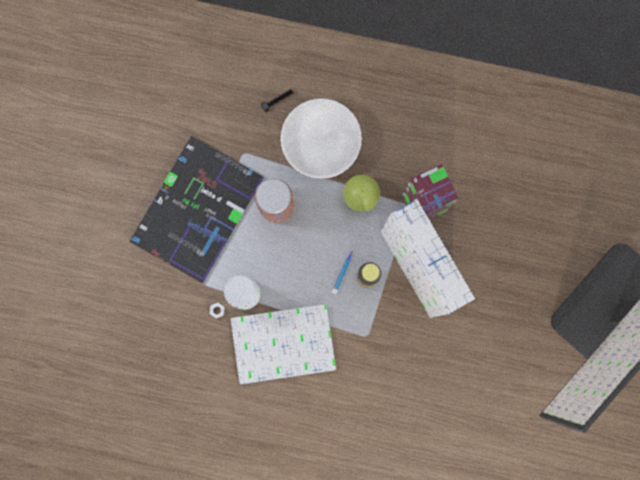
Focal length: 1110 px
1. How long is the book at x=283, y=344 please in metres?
0.18m
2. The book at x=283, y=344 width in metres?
0.13m
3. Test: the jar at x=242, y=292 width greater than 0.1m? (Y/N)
N
